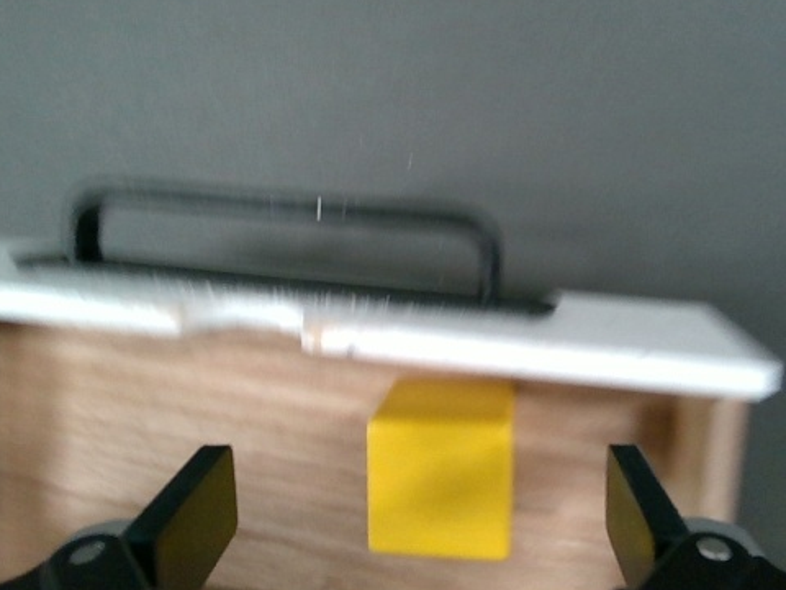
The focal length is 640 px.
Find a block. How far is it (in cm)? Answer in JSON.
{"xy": [441, 467], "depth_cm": 20.7}
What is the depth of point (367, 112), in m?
0.369
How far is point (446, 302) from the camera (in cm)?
22.1
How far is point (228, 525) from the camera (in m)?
0.147
